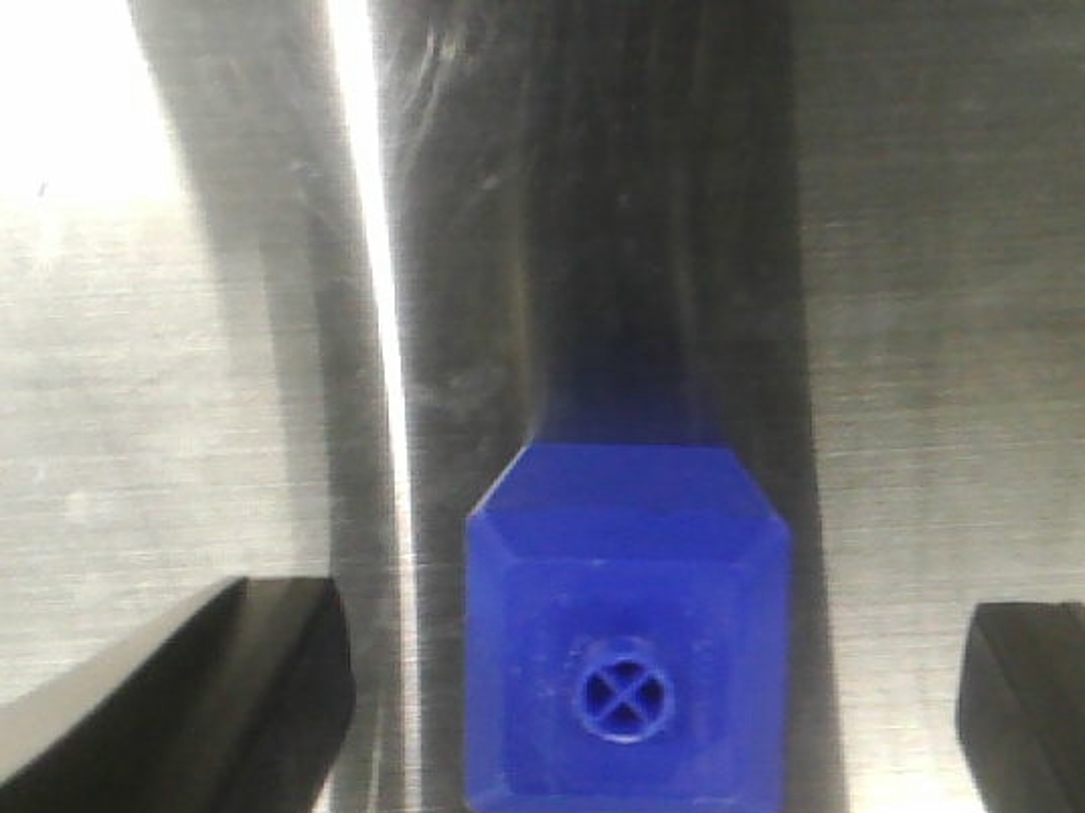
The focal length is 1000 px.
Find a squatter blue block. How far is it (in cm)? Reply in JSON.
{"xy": [628, 565], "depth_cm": 13.8}
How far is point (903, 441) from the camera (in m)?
0.209
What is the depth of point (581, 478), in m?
0.171
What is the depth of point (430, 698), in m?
0.215
